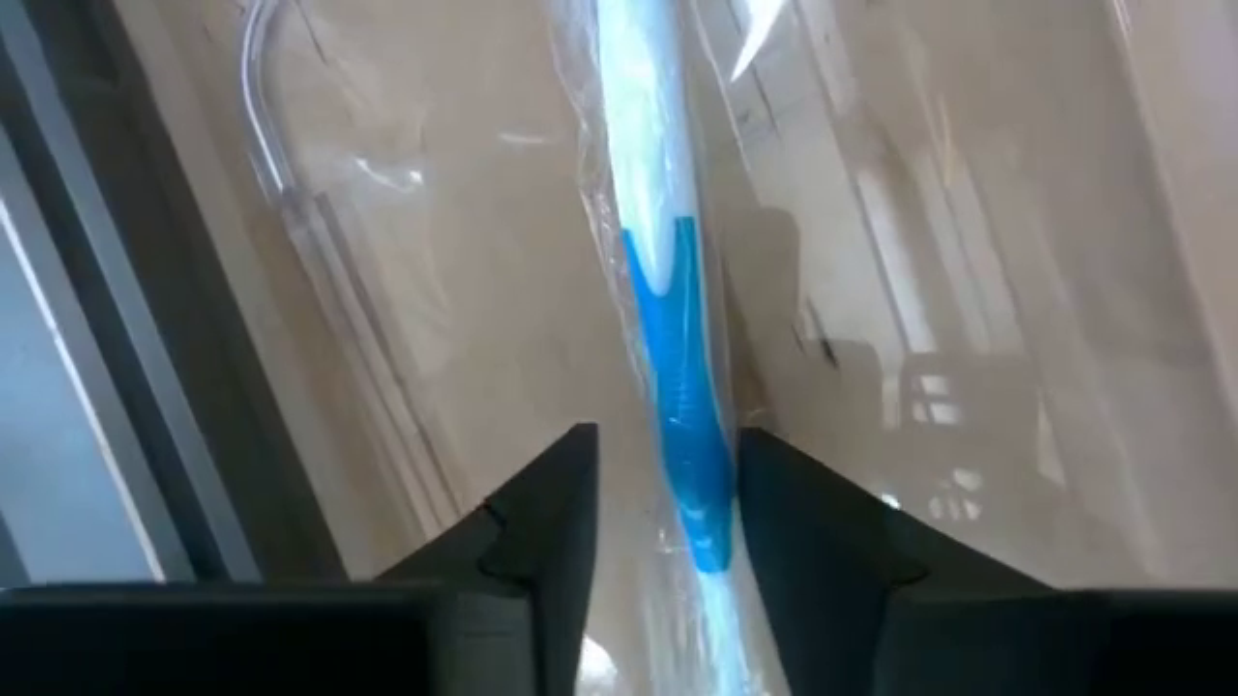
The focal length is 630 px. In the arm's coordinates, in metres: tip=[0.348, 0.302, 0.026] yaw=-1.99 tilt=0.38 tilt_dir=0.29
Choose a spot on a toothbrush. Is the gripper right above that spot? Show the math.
Toothbrush: pixel (639, 41)
Where the gripper would land: (680, 462)
Gap right in the picture ≈ -0.004 m
Gap up in the picture ≈ 0.068 m
Picture right, in the arm's axes = (cos(yaw), sin(yaw)) = (cos(-1.99), sin(-1.99)) = (-0.407, -0.913)
Picture up, in the arm's axes = (-sin(yaw), cos(yaw)) = (0.913, -0.407)
Move = gap right × picture right + gap up × picture up = -0.004 × (-0.407, -0.913) + 0.068 × (0.913, -0.407) = (0.064, -0.024) m
Target = tip + move = (0.348, 0.302) + (0.064, -0.024) = (0.412, 0.278) m
Length of the move = √(0.064² + (-0.024)²) = 0.068 m
Lined up (within 0.02 m)? 0.068 ≥ 0.02, so no
